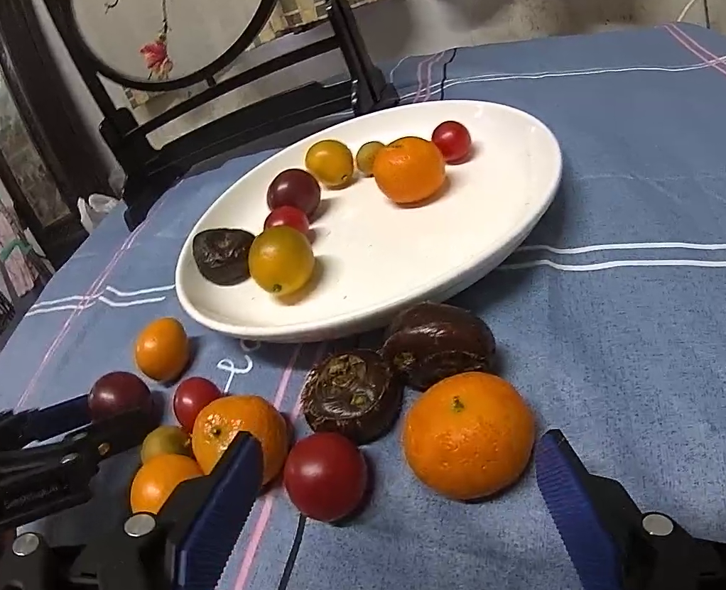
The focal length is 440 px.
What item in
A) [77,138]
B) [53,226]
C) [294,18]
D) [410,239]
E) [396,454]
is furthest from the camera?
[53,226]

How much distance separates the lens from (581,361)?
0.160 metres

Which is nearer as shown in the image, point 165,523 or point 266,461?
point 165,523

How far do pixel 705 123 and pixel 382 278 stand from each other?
0.282 metres

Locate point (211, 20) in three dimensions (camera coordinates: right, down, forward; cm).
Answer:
(-17.3, -30.3, 39.3)

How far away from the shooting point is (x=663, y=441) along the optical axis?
0.122 metres

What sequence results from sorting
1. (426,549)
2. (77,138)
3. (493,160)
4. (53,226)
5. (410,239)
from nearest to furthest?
(426,549), (410,239), (493,160), (77,138), (53,226)

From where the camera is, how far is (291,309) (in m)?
0.245

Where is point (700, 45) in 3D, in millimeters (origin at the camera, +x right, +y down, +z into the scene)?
(396, -316, 347)

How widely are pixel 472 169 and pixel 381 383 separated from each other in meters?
0.184

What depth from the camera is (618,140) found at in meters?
0.267

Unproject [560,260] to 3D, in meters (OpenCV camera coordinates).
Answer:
(0.100, -0.019, 0.206)

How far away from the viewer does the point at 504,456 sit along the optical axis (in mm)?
122

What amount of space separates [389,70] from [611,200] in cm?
43.3

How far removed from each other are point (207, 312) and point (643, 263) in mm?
233

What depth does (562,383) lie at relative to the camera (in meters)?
0.157

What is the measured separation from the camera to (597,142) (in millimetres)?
272

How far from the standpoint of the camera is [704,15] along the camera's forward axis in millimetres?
629

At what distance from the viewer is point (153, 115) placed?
131.7cm

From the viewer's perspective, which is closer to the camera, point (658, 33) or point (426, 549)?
point (426, 549)

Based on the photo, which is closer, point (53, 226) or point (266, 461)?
point (266, 461)

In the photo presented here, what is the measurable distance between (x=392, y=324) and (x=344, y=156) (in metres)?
0.198

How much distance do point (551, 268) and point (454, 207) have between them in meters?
0.081
